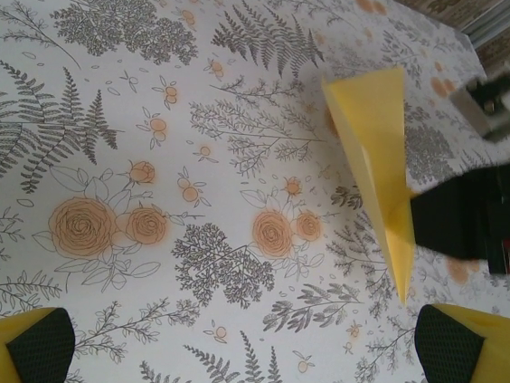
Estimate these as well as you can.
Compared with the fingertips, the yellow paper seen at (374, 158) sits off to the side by 102 mm to the right.
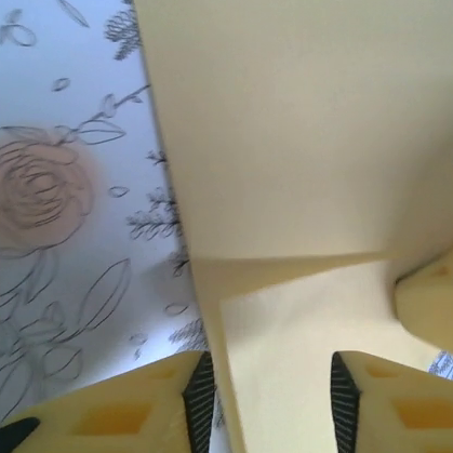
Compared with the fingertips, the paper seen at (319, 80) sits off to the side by 15 mm to the right.
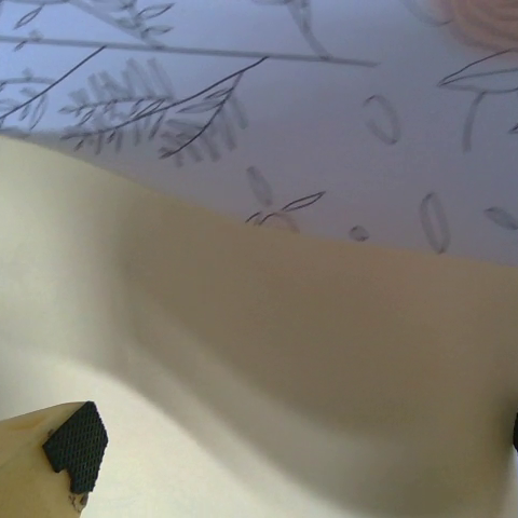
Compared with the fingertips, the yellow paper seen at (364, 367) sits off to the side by 13 mm to the right.
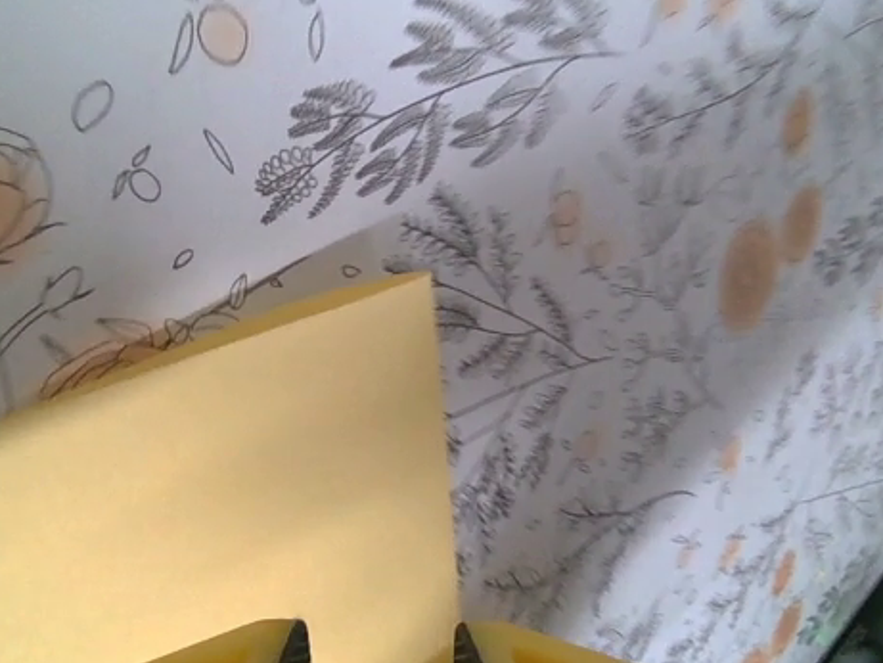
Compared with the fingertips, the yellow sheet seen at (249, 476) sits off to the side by 24 mm to the left.
